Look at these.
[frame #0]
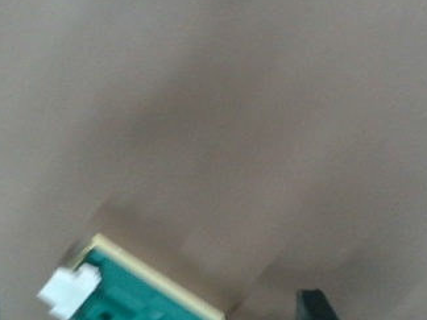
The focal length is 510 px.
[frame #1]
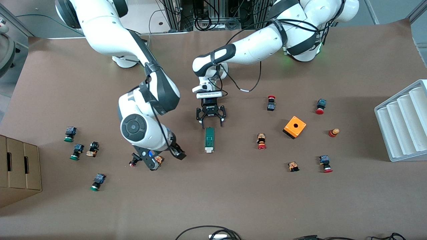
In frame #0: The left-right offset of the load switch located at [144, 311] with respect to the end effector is 1.3 centimetres left.
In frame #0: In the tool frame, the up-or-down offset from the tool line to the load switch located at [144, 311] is 9.2 centimetres down.
